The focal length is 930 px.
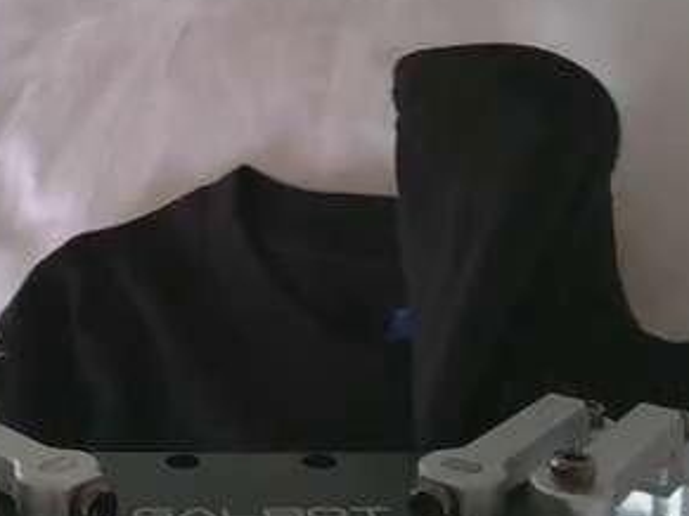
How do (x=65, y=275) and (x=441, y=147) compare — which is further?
(x=65, y=275)

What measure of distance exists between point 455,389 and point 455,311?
20 mm

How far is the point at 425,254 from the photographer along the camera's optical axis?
26.4 cm

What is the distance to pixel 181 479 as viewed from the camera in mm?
136

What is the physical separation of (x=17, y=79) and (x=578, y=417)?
0.454 m

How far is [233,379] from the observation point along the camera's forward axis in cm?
32.8

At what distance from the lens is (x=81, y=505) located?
4.66 inches

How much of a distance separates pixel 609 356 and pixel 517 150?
0.197 feet

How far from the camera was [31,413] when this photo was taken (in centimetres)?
33.2

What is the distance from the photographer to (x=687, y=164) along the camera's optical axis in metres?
0.304

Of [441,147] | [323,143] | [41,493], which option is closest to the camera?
[41,493]

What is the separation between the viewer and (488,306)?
245 millimetres

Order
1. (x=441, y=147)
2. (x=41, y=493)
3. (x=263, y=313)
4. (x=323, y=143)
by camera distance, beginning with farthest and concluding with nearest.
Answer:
(x=323, y=143) > (x=263, y=313) > (x=441, y=147) > (x=41, y=493)

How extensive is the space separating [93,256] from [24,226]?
9.0 cm

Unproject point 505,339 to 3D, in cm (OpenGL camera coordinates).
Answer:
(4.0, -2.0, -25.1)

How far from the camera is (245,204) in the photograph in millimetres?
365

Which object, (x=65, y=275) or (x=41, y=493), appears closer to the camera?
(x=41, y=493)

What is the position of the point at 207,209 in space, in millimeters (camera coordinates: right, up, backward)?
(-55, 19, -371)

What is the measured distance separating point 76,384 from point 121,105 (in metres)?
0.173

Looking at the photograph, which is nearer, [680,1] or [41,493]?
[41,493]

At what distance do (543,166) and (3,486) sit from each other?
0.166 metres

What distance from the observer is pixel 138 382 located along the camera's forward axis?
0.337 metres

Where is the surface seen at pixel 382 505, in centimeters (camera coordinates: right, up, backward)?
(0.5, -3.4, -13.4)
